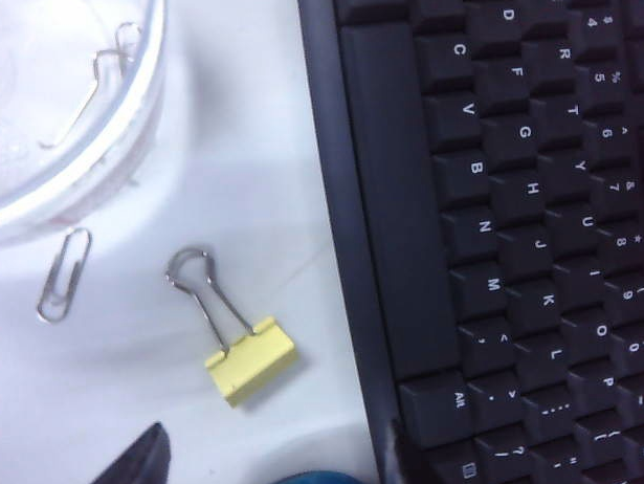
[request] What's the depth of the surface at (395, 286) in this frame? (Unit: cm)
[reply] 15 cm
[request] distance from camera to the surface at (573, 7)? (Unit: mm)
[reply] 162 mm
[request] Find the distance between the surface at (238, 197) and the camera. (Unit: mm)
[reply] 155 mm
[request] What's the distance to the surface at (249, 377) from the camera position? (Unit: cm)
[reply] 14 cm
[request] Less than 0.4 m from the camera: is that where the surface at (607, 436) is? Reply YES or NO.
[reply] YES
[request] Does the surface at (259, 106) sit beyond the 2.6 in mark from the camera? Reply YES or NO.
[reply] YES
